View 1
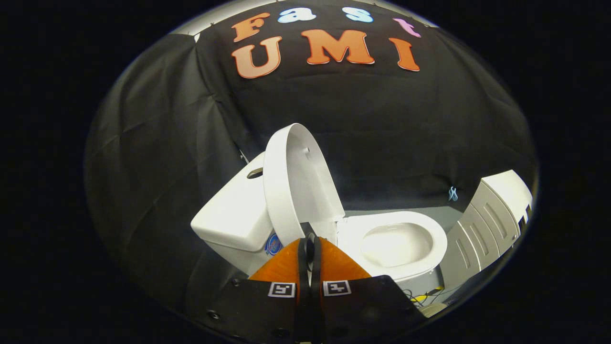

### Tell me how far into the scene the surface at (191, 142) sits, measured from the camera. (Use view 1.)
68.5cm

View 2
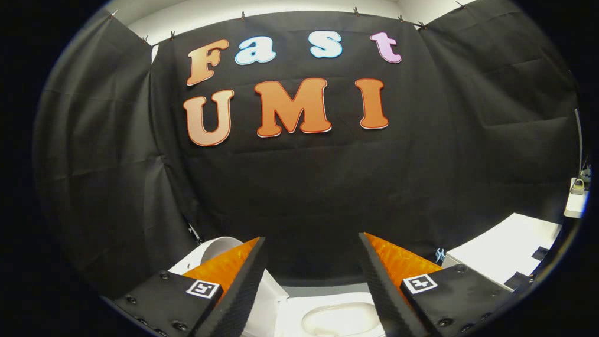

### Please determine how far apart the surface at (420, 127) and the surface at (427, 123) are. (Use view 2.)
6.5cm

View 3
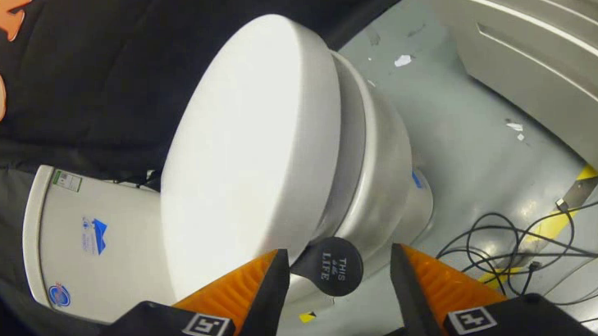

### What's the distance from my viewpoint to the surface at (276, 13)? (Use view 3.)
75.9cm

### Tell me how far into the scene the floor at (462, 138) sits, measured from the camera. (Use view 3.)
54.8cm

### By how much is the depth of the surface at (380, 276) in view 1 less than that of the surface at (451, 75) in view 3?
51.4cm

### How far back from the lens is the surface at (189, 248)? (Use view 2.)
99.2cm

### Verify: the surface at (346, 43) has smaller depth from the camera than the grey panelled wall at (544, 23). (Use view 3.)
nope

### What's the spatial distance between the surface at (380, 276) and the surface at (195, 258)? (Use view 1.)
108.4cm

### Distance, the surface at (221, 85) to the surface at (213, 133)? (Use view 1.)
40.2cm

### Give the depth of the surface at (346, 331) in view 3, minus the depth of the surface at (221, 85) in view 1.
-14.8cm

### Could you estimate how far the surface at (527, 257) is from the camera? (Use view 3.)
37.0cm

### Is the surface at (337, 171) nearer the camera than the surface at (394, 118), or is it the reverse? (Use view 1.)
the surface at (394, 118)

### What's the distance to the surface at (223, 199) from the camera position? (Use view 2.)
104.9cm

